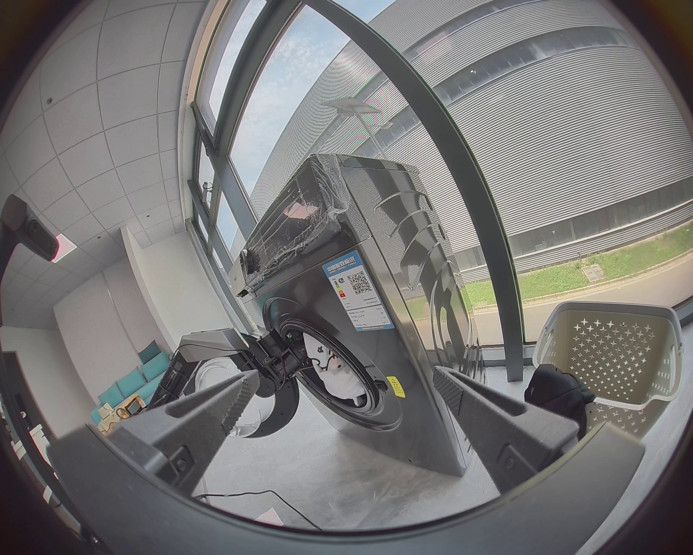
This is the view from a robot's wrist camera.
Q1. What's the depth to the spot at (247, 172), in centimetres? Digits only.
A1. 136.0

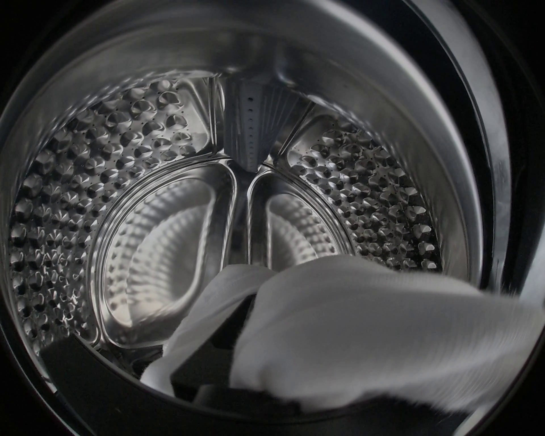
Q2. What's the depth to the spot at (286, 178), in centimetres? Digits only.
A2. 21.9

